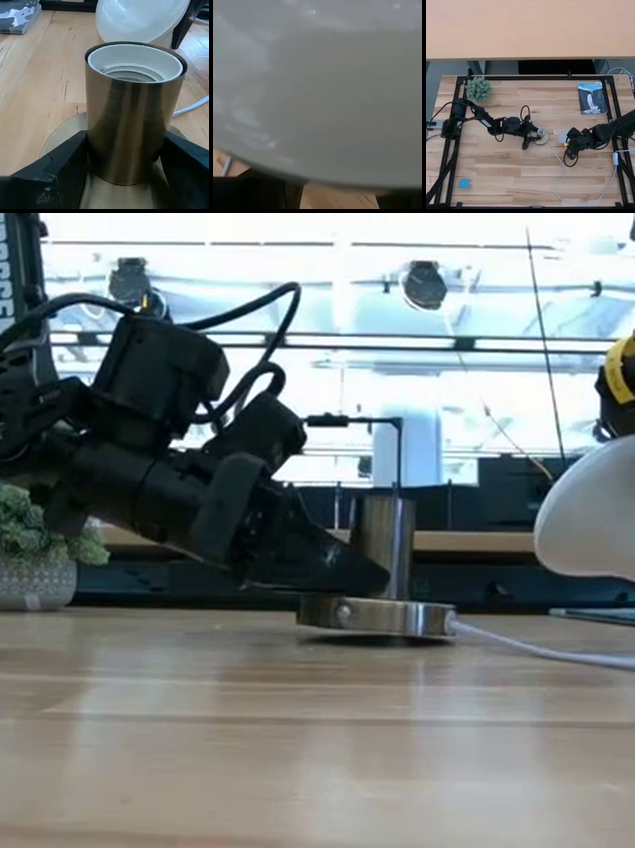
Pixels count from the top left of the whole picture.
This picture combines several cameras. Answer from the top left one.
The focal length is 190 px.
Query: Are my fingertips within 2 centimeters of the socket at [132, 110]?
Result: No.
